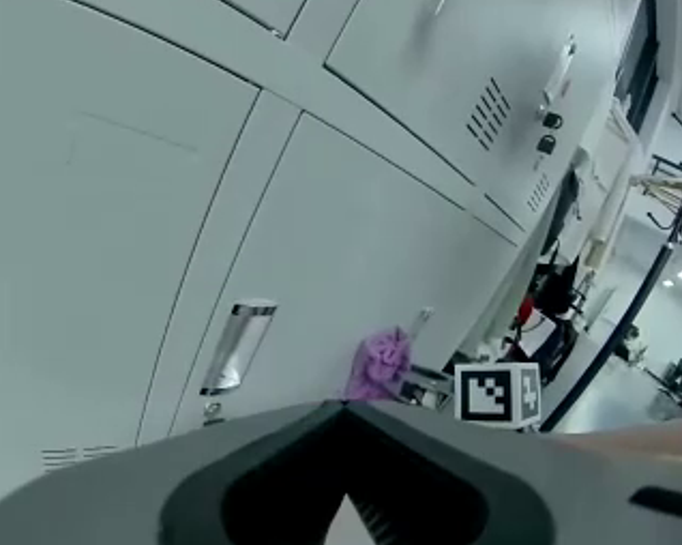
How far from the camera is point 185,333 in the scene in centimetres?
23.0

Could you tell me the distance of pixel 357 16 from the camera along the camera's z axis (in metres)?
0.170

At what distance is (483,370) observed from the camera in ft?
1.021

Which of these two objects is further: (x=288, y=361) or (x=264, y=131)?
(x=288, y=361)

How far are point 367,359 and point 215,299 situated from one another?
227 mm

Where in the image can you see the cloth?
[384,363]

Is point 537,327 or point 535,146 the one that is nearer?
point 535,146

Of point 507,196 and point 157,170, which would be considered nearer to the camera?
point 157,170

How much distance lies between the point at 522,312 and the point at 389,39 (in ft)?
5.454

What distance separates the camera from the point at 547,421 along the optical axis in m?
1.287

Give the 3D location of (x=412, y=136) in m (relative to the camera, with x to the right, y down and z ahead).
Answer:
(0.062, -0.117, 0.259)

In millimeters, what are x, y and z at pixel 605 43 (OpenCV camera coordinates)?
(506, -423, 421)

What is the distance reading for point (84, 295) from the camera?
0.166 metres

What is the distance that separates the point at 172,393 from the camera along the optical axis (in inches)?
10.11

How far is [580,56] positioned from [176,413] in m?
0.719

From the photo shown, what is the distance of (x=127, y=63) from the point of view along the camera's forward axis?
118mm

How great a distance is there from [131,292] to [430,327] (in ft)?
1.452

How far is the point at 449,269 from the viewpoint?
0.446 meters
